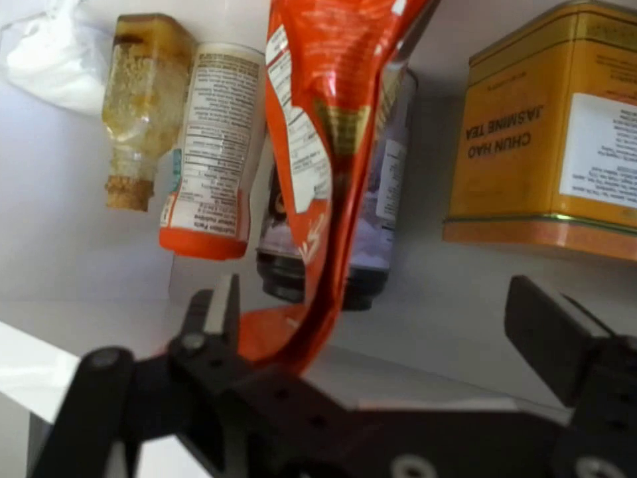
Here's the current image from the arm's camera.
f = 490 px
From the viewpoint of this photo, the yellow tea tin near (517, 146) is 0.242m away.
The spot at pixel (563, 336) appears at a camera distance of 0.136m.
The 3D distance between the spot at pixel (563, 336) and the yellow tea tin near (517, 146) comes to 0.130m.
